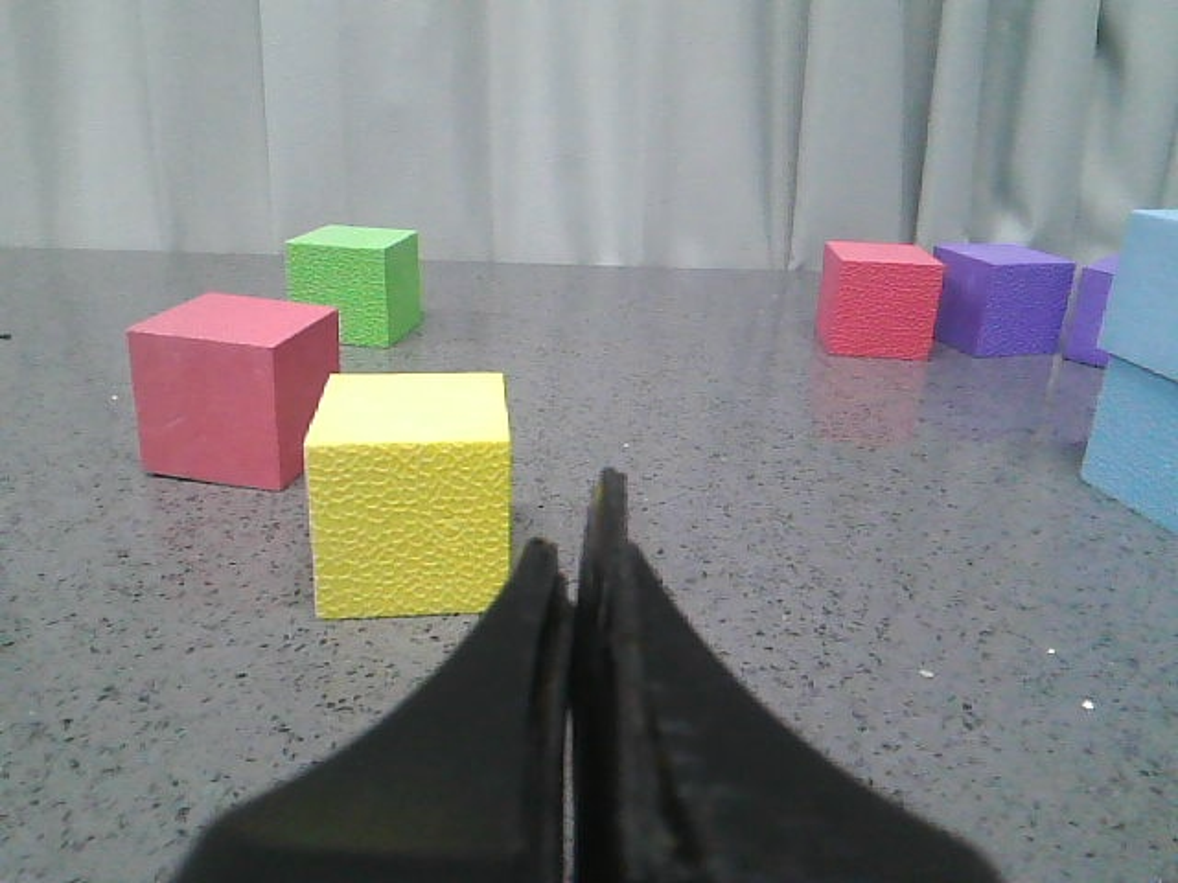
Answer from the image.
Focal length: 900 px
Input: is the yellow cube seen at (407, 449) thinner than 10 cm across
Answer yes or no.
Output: Yes.
